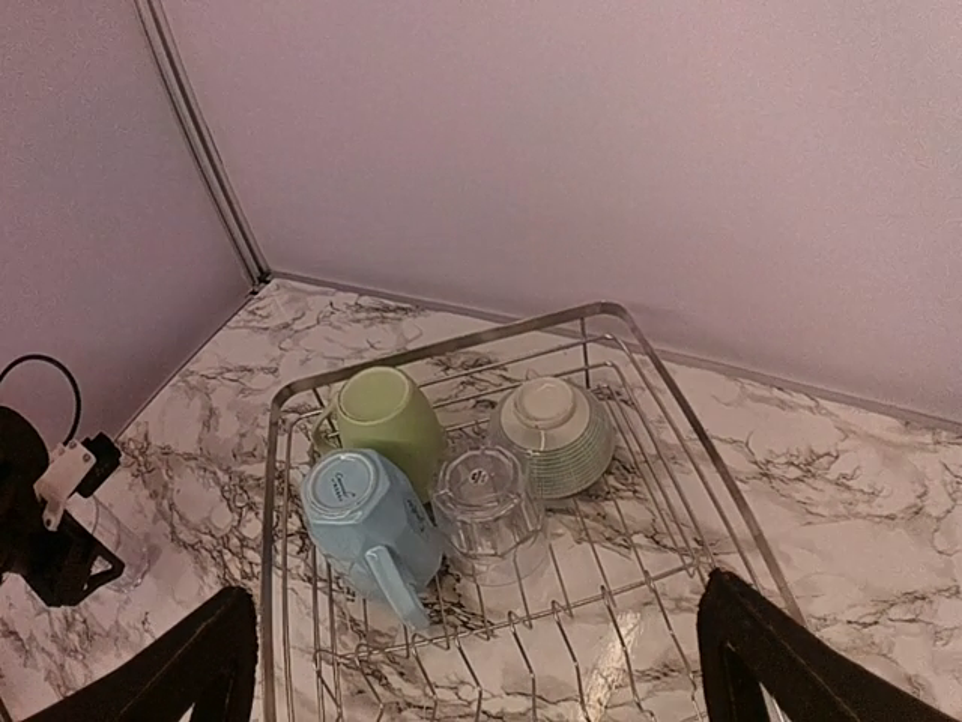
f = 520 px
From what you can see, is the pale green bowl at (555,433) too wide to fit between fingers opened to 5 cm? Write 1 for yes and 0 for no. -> 1
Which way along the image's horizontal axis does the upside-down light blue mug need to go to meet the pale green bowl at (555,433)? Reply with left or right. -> right
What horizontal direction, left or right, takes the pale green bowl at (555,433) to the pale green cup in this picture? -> left
